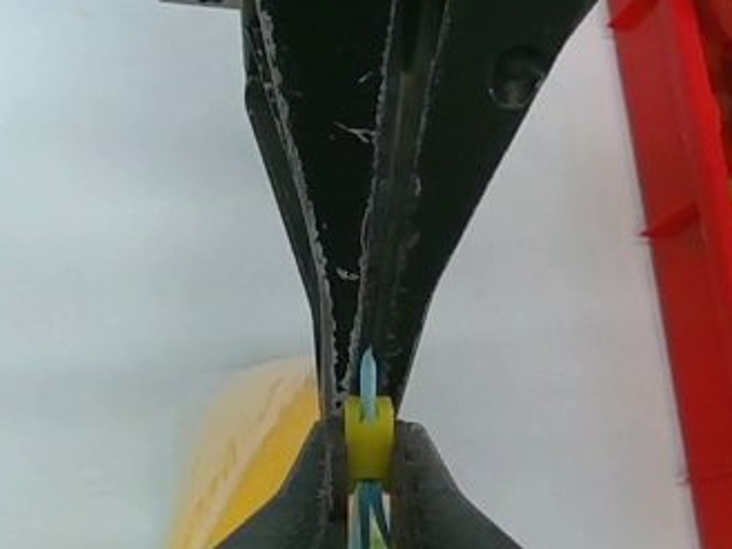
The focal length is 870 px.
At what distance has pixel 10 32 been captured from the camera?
1.464 ft

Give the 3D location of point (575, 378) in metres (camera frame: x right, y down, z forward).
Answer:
(0.116, 0.058, 0.479)

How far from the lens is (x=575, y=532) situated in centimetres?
44.6

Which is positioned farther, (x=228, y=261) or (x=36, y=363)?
(x=228, y=261)

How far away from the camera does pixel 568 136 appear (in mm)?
539

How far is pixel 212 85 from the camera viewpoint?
47.1 centimetres

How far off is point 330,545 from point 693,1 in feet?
1.622

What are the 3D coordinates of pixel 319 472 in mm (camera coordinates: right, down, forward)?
(-6, 27, 118)

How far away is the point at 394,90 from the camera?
0.133 m

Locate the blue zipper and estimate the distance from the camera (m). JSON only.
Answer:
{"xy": [366, 378], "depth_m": 0.156}

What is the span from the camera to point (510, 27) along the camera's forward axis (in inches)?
4.84

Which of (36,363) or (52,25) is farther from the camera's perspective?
(52,25)

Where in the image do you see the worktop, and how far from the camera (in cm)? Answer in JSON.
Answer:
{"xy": [38, 250], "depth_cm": 41.1}

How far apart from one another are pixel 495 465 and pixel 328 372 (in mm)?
300

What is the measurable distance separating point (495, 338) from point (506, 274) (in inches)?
1.56

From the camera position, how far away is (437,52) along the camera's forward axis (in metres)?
0.125

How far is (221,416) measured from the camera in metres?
0.408

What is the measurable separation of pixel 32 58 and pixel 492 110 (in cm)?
37.2
